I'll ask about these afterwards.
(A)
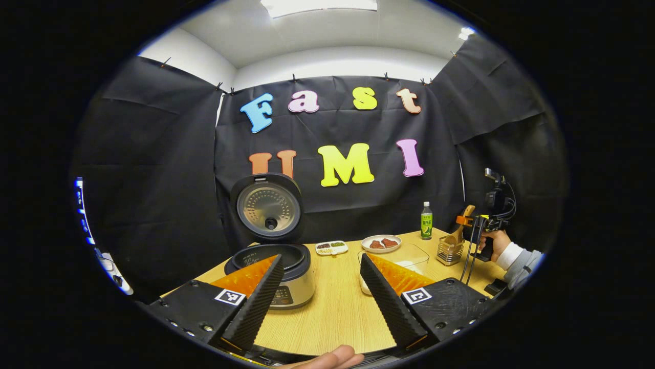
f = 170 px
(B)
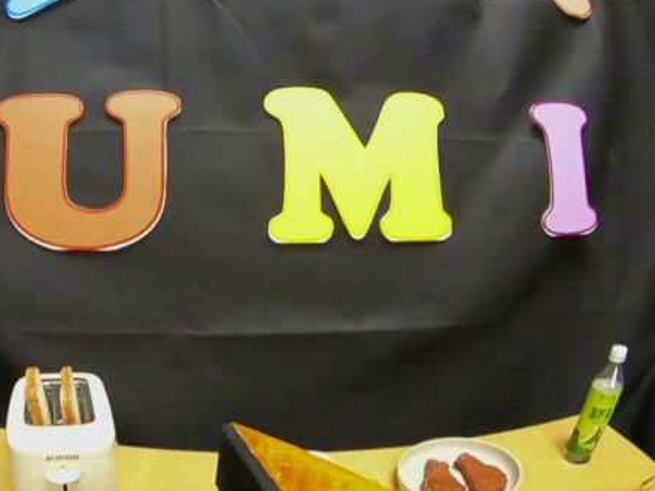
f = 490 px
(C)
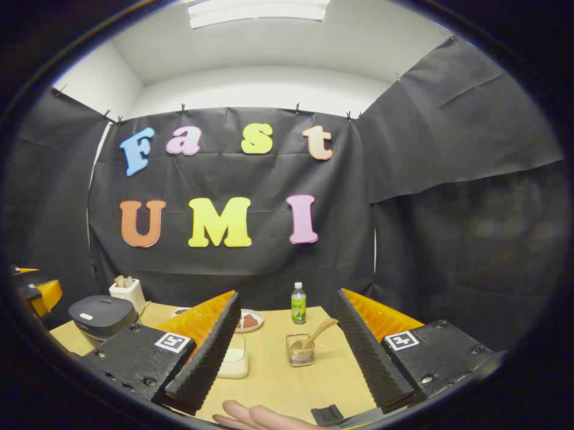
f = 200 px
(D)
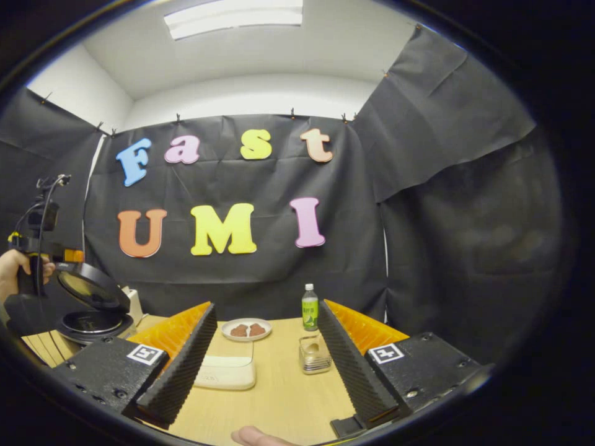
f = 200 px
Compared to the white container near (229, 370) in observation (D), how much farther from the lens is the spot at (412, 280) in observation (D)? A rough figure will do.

It's 54 cm farther away.

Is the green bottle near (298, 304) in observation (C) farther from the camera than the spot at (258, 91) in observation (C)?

no

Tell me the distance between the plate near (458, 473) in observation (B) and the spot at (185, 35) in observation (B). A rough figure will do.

I'd say 88 cm.

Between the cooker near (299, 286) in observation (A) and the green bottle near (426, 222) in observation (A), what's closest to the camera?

Closer: the cooker

